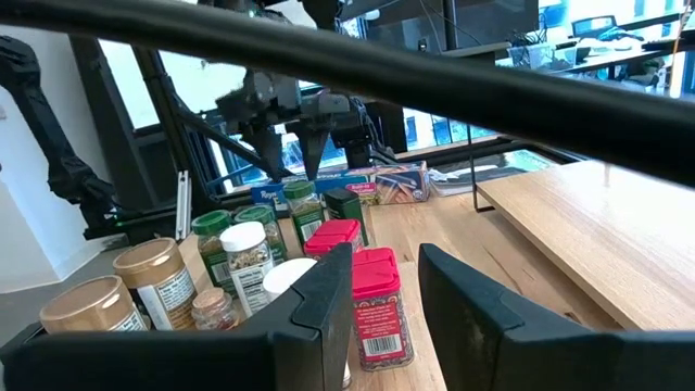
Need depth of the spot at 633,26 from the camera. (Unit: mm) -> Roughly 3003 mm from the viewpoint.
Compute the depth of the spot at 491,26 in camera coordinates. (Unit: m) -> Estimated at 2.840 m.
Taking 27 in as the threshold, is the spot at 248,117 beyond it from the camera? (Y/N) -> N
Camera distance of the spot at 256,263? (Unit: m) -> Approximately 0.349 m.
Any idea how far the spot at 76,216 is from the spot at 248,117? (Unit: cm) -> Around 316.8 cm, point to point.
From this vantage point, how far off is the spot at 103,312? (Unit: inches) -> Looks like 11.0 in.
